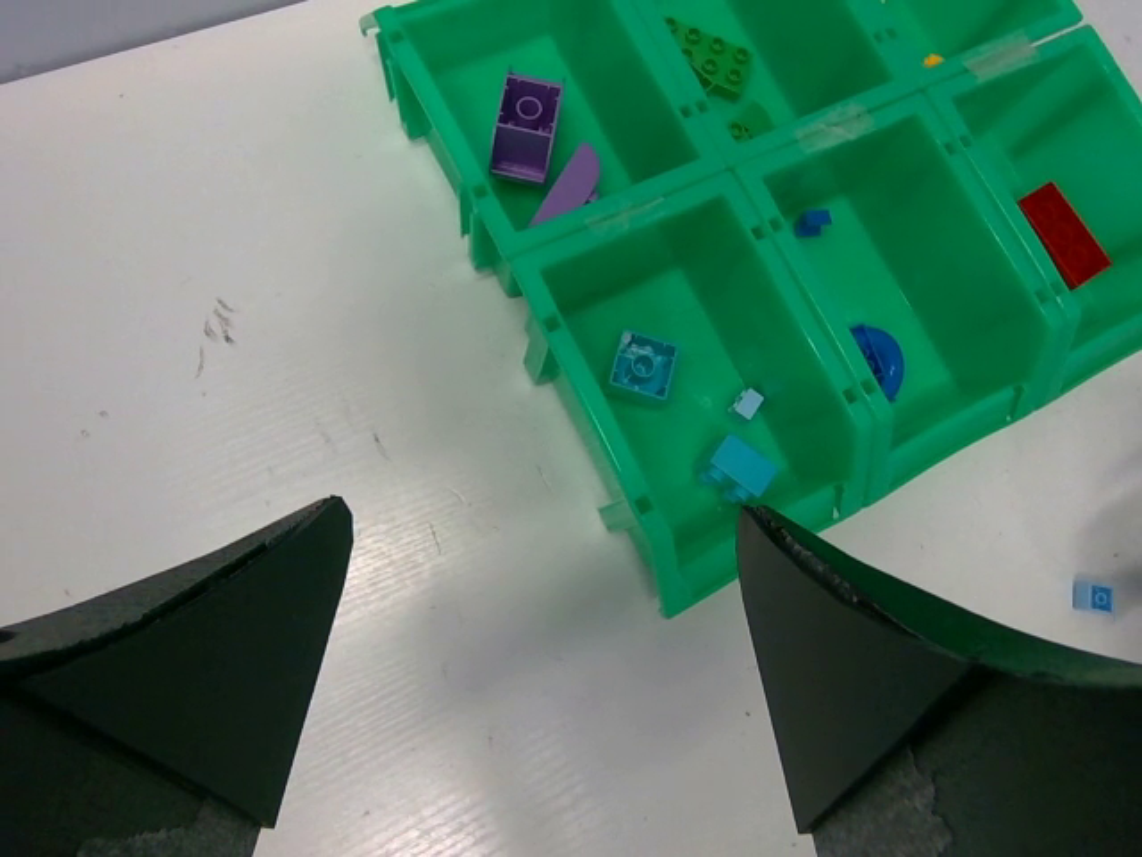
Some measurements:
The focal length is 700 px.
> Can I get the width of the tiny blue lego near (739, 468)? Use a full sentence.
In reality, the tiny blue lego near (739, 468) is 31mm wide.
> Measure the straight-line distance from the bright green plastic tray near (921, 159) to the small blue brick near (1092, 597). Use a full sentence.
The real-world distance between the bright green plastic tray near (921, 159) and the small blue brick near (1092, 597) is approximately 266mm.
> what depth is the small blue brick near (1092, 597) at
Use a full sentence.
From where the picture was taken, the small blue brick near (1092, 597) is about 395mm away.
